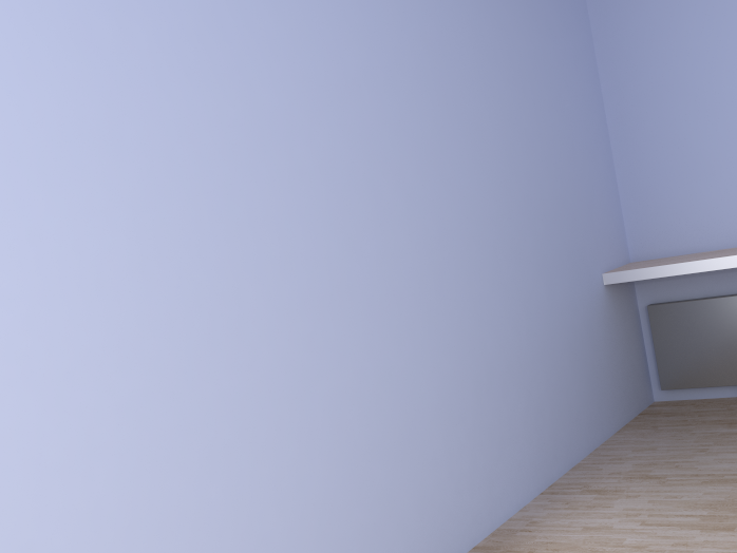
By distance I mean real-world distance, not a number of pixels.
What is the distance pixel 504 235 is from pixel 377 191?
0.96 meters

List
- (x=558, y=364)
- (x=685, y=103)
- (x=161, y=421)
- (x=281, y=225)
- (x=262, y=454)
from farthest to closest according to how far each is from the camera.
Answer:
(x=685, y=103)
(x=558, y=364)
(x=281, y=225)
(x=262, y=454)
(x=161, y=421)

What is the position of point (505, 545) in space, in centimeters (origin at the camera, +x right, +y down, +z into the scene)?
(53, 105, 361)

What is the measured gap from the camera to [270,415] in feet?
9.27

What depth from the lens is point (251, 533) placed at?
270 centimetres

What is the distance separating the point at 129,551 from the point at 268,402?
25.3 inches

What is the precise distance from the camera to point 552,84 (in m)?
4.84

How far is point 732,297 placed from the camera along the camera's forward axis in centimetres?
505

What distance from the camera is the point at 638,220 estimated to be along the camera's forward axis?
5.38 meters

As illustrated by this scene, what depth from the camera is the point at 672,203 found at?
525 centimetres

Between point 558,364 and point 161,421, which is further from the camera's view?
point 558,364

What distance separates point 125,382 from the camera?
94.9 inches

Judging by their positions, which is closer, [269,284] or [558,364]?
[269,284]

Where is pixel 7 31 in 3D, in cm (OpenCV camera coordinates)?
(-86, -58, 228)

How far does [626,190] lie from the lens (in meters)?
5.39

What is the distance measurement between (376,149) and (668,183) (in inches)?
96.0

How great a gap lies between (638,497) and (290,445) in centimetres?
172

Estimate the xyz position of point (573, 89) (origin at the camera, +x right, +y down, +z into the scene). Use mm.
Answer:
(1110, -1011, 5063)

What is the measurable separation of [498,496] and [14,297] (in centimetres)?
232

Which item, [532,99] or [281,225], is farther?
[532,99]

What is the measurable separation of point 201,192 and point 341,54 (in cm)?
93

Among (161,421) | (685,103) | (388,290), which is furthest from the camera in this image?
(685,103)

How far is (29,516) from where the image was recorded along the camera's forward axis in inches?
84.4
